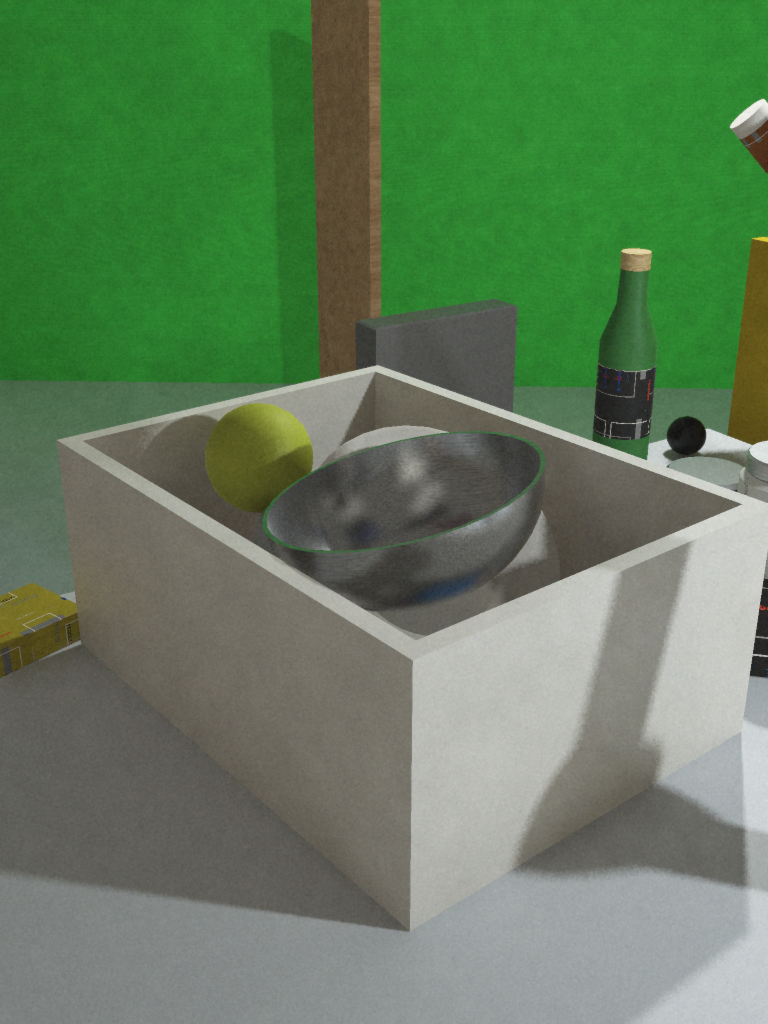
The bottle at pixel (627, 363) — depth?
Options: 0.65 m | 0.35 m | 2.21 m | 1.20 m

1.20 m

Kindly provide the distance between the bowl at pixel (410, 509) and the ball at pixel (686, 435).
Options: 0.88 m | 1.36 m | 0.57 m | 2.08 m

0.57 m

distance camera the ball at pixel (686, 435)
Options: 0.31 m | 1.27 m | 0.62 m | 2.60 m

1.27 m

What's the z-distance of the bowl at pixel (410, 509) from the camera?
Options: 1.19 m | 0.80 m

0.80 m

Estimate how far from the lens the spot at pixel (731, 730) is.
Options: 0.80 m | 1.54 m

0.80 m

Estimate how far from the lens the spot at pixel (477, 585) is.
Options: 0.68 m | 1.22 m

0.68 m

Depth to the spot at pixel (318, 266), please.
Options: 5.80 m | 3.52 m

3.52 m

